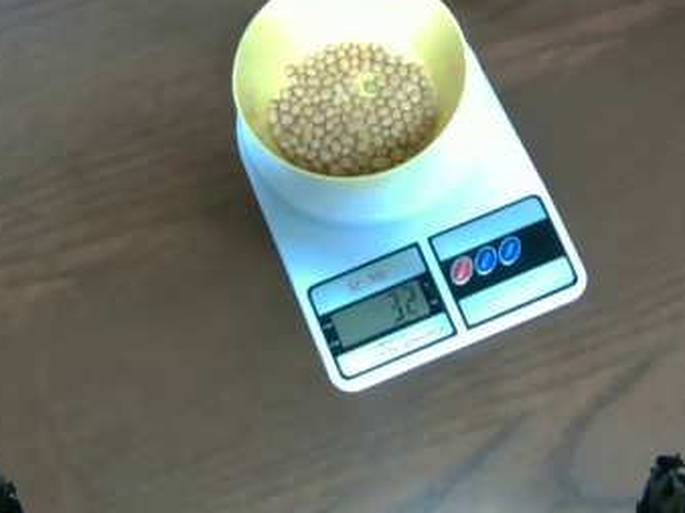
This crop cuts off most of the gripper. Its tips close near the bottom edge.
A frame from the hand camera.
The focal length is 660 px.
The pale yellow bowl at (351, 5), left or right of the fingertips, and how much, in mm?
right by 11mm
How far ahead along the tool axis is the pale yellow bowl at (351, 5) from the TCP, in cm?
31.5cm
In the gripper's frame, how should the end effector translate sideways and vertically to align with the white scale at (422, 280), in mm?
right by 50mm and down by 90mm
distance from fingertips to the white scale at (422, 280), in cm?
27.6cm
